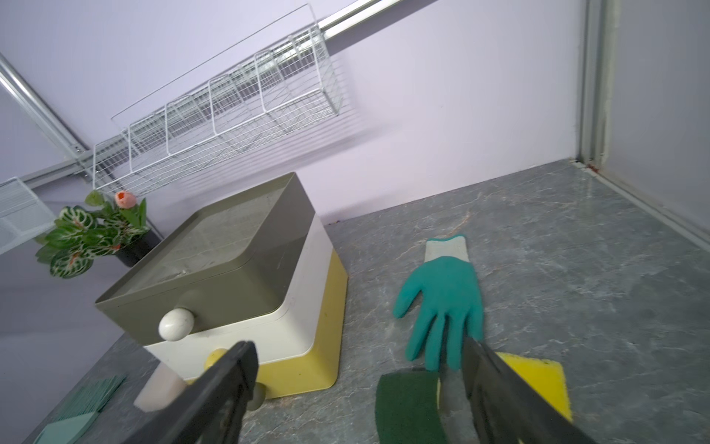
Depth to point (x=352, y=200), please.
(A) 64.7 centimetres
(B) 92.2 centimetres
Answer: A
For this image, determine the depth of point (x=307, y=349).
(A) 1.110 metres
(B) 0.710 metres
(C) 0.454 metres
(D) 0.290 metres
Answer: D
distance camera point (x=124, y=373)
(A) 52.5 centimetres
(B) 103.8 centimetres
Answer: A
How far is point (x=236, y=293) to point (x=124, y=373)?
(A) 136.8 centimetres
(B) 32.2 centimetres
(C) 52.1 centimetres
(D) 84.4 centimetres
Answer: C
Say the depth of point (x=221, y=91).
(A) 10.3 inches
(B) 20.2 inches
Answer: B
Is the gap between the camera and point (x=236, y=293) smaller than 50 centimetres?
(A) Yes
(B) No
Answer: A
